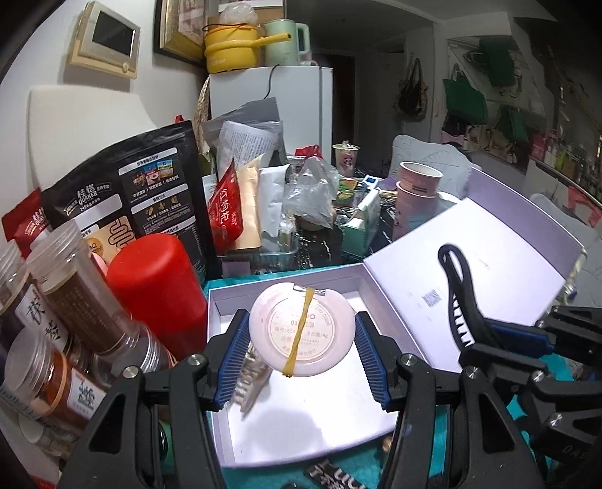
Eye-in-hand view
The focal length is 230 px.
Q: Can you see whether the surface at (186,330) or the surface at (327,71) is farther from the camera?
A: the surface at (327,71)
Q: How far is the surface at (191,319) from me, looking through this camera?
A: roughly 23.5 centimetres
Q: Camera distance of the surface at (426,128)?
A: roughly 160.5 centimetres
Q: I need to know which is nearer the camera, the surface at (279,145) or the surface at (349,392).
A: the surface at (349,392)
Q: In this picture, how far from the camera is the surface at (285,104)?
A: roughly 80.1 centimetres
Q: how far between the surface at (327,71) and the surface at (279,145)
A: roughly 56.2 centimetres
